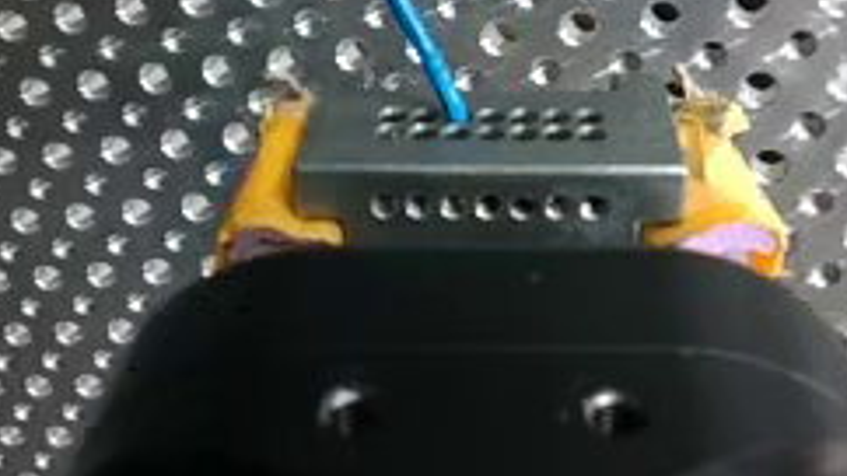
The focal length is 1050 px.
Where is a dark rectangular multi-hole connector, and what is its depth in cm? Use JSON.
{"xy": [558, 173], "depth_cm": 11.3}
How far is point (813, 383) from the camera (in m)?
0.077
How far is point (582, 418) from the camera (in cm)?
7.3
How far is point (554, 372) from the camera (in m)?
0.076
